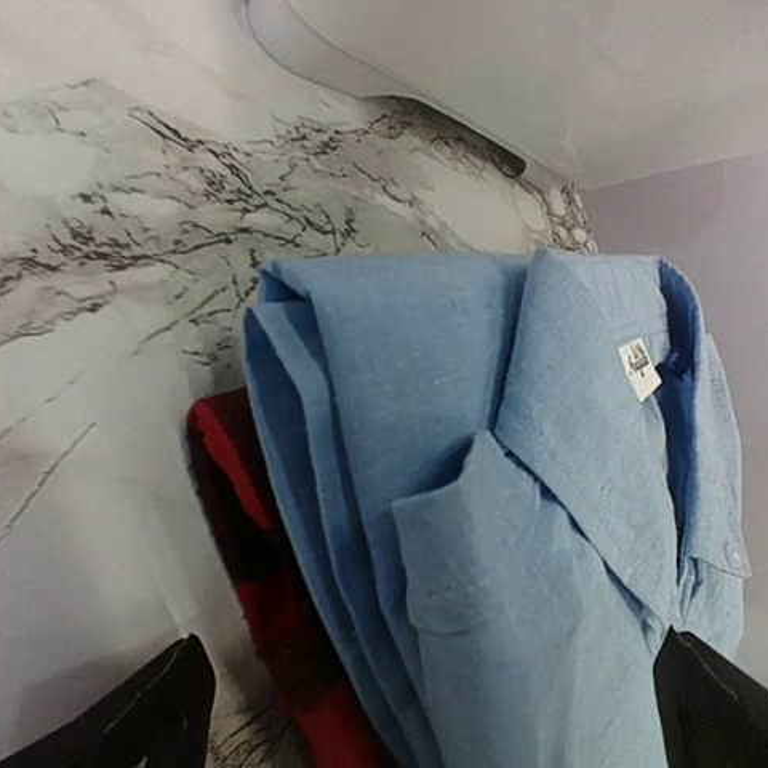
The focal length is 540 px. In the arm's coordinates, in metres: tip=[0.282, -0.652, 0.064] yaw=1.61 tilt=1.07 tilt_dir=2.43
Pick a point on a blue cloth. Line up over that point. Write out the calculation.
Blue cloth: at (474, 556)
Spot straight below the gripper: (434, 675)
Error right in the image ≈ -0.007 m (measured parallel to the ground, though from here the point appears right of the landing spot)
Error up in the image ≈ 0.023 m
Image right, in the arm's axes = (cos(yaw), sin(yaw)) = (cos(1.61), sin(1.61)) = (-0.039, 0.999)
Image up, in the arm's axes = (-sin(yaw), cos(yaw)) = (-0.999, -0.039)
Move = error right · image right + error up · image up = -0.007 · (-0.039, 0.999) + 0.023 · (-0.999, -0.039) = (-0.023, -0.008) m
Target = tip + move = (0.282, -0.652) + (-0.023, -0.008) = (0.259, -0.660) m
Length of the move = √((-0.023)² + (-0.008)²) = 0.024 m
Lined up to begin with (within 0.02 m)? 0.024 ≥ 0.02, so no
